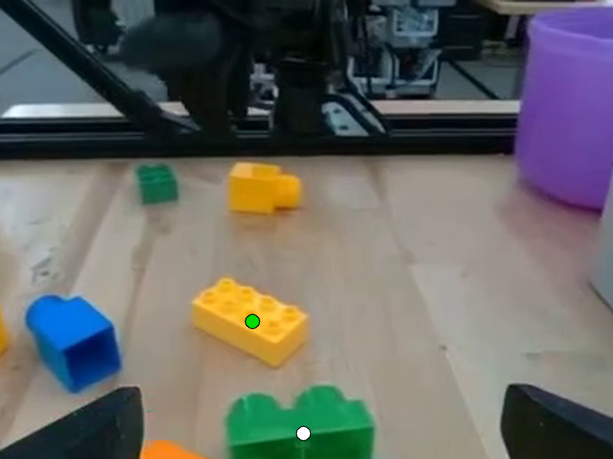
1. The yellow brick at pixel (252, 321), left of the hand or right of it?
Left
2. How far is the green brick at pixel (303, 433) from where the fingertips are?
About 13.3 cm
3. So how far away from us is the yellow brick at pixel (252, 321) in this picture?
About 31.6 cm
